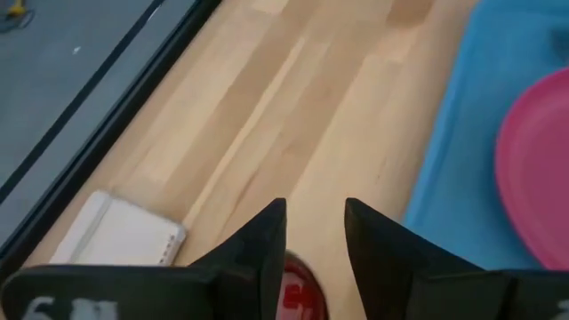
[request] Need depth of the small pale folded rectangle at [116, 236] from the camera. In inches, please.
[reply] 12.7 inches
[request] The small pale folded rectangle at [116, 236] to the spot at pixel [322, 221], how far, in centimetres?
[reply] 23.1 centimetres
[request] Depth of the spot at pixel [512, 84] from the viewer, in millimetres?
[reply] 328 millimetres
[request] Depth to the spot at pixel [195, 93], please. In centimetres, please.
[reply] 39.2 centimetres
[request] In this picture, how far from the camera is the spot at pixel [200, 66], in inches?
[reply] 16.1 inches
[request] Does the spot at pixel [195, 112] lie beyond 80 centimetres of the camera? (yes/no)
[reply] no
